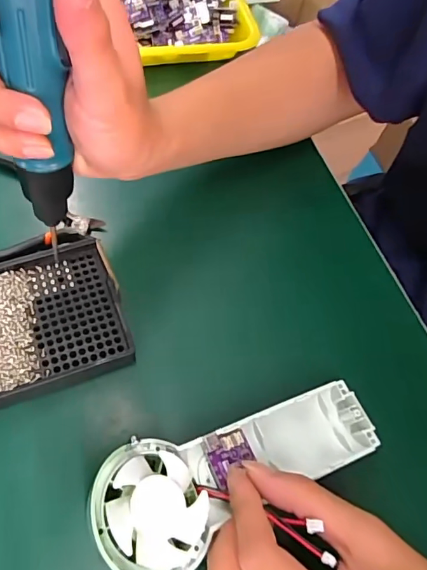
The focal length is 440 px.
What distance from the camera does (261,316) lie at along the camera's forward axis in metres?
0.372

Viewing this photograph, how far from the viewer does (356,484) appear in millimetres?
311

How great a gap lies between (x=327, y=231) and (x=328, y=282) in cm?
4.2

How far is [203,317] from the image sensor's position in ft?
1.218

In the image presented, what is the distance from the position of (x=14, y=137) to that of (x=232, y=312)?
9.10 inches

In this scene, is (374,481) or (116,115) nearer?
(116,115)

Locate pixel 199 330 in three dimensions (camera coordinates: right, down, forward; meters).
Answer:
(-0.016, 0.035, 0.368)

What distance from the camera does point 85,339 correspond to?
0.281 m

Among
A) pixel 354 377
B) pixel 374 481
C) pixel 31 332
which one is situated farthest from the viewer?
pixel 354 377

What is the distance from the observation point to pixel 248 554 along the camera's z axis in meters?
0.208

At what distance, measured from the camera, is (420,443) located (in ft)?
1.062

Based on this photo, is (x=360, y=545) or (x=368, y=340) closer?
(x=360, y=545)

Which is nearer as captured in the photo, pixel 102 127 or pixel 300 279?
pixel 102 127

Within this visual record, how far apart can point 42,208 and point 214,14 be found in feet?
1.018

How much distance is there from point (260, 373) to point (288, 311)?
55mm

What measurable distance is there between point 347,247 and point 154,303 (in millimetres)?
162

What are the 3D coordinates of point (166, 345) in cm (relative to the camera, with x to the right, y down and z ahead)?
(-4.3, 4.6, 36.0)

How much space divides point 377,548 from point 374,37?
30.4 cm

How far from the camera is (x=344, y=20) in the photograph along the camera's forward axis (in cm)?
32.8

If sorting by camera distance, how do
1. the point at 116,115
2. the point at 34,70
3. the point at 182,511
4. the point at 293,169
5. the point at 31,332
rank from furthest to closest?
the point at 293,169 → the point at 31,332 → the point at 182,511 → the point at 116,115 → the point at 34,70

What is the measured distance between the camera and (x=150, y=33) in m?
0.408

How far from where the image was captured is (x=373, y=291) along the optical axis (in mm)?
365

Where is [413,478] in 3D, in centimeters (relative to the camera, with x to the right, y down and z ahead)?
(11.9, 11.8, 31.7)
